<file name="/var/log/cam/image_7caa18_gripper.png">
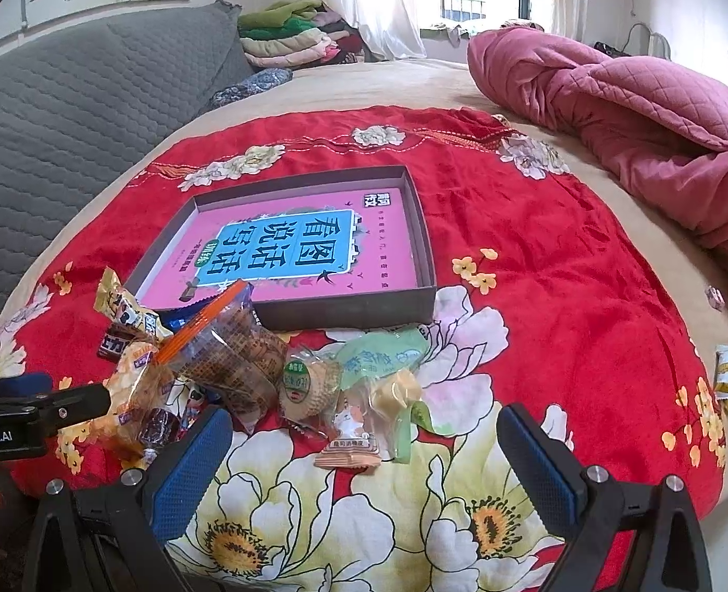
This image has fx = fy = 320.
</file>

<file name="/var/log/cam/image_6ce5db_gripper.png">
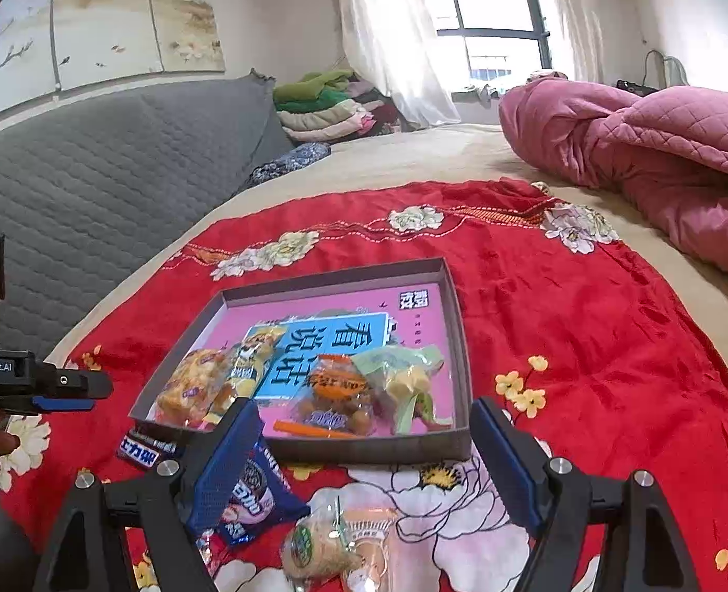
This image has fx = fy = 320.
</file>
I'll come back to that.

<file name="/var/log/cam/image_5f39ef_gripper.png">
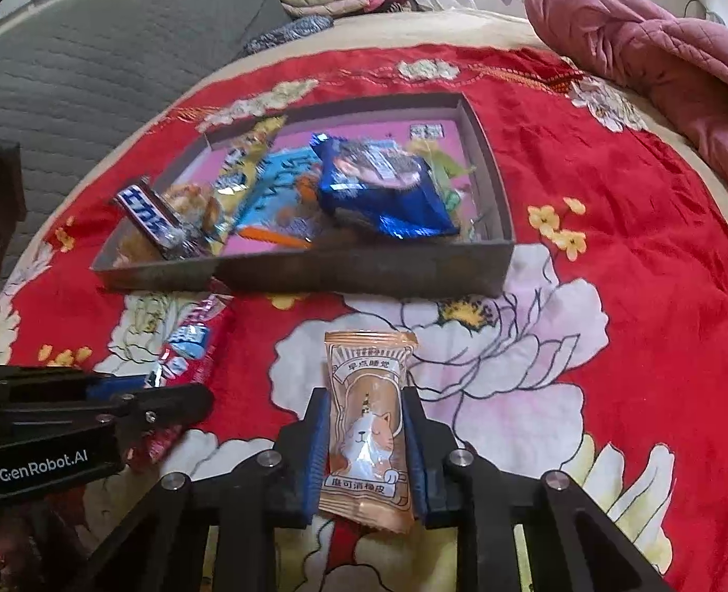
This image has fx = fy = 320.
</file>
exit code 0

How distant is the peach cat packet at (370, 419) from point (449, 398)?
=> 0.043 metres
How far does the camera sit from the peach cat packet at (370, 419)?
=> 0.098 metres
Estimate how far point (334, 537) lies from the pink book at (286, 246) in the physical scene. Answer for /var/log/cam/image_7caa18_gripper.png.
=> 0.268 metres
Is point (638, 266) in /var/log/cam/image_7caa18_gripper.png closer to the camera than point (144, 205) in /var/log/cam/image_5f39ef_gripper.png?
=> No
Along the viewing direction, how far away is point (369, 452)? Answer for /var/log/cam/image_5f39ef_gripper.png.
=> 0.090 metres
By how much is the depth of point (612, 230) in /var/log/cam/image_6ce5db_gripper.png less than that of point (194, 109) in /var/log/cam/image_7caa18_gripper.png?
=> 0.616 metres
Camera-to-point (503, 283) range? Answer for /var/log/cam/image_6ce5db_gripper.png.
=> 0.318 metres
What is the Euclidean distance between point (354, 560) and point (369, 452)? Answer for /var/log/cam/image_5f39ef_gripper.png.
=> 0.048 metres
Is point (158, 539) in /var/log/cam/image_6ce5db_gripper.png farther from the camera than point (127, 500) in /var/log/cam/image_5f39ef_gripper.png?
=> No
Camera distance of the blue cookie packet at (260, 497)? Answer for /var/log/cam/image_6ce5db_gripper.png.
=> 0.161 metres
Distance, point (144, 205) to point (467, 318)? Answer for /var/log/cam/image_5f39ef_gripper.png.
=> 0.220 metres
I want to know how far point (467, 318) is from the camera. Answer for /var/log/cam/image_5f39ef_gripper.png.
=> 0.149 metres
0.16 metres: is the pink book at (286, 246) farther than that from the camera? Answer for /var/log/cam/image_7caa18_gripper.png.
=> Yes
